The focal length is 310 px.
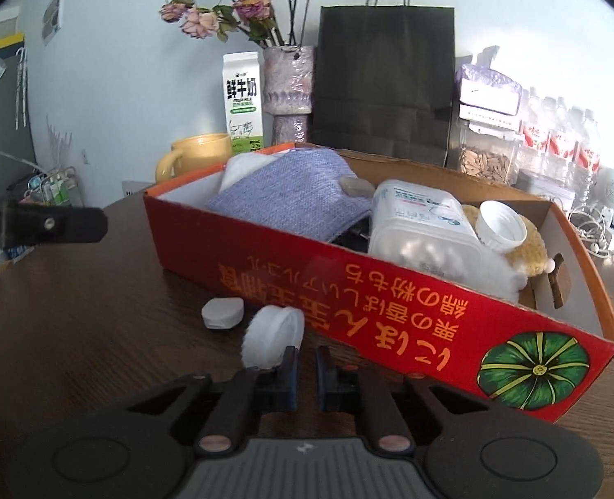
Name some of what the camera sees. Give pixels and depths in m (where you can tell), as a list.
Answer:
- white lid [274,337]
- red box [387,298]: 0.138 m
- worktop [80,335]: 0.180 m

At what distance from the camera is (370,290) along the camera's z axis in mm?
141

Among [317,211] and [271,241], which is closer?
[271,241]

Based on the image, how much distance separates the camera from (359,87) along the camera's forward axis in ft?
1.616

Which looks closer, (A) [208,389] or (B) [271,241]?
(A) [208,389]

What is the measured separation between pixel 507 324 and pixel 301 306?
0.366 feet

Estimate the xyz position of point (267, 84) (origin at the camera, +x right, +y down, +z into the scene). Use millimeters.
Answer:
(-79, -335, 549)

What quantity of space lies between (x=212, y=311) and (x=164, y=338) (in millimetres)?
40

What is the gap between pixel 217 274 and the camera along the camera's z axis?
20.6 cm

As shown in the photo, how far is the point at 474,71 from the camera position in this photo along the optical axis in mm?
361

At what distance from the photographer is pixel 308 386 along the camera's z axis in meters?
0.150

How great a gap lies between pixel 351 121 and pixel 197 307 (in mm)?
452

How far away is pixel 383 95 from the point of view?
1.573 ft

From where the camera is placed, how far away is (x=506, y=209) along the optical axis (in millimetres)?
197

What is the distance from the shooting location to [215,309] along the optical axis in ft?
0.619

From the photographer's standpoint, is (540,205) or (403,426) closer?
(403,426)

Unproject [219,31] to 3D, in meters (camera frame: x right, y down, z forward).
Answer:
(-0.171, -0.442, 0.477)

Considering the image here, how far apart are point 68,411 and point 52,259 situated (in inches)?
9.93
